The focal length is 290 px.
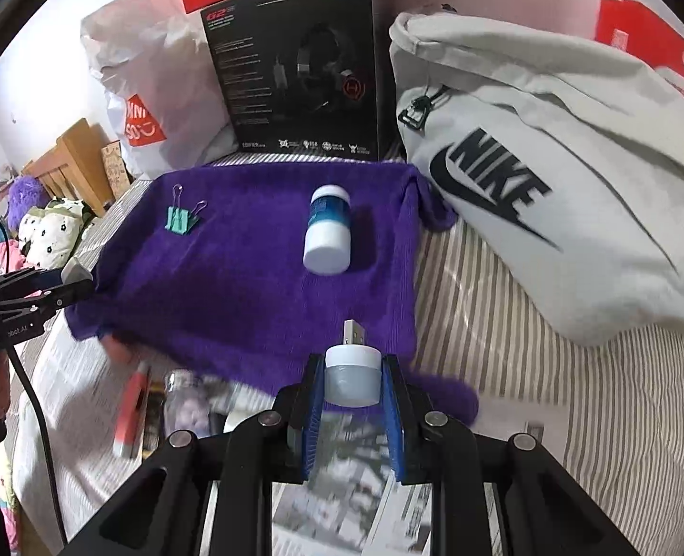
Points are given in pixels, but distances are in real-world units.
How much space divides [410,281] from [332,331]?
6.5 cm

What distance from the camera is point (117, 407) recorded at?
187mm

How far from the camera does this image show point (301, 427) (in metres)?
0.075

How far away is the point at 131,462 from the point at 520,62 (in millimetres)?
445

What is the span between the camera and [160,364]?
0.210m

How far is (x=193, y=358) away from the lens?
0.611ft

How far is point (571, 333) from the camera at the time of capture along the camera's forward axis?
0.173m

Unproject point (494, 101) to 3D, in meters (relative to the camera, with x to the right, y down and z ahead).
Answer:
(0.123, -0.147, 0.185)

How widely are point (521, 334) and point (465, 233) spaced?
0.360 ft

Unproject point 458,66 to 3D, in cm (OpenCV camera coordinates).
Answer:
(9.4, -17.7, 18.3)

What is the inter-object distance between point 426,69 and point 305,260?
210 millimetres

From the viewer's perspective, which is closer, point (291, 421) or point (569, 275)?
point (291, 421)

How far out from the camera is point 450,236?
25.7cm

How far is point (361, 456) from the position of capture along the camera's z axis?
158 millimetres

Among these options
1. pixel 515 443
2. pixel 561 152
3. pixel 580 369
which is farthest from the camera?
pixel 580 369

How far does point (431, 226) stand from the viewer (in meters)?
0.261

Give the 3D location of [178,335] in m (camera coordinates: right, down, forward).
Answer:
(-0.116, 0.040, 0.182)

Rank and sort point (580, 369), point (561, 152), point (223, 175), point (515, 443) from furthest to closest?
point (223, 175), point (580, 369), point (561, 152), point (515, 443)

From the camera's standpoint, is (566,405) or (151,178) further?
(151,178)

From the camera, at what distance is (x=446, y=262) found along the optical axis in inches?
9.48

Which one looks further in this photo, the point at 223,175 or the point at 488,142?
the point at 223,175

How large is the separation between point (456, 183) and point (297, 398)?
0.218 metres
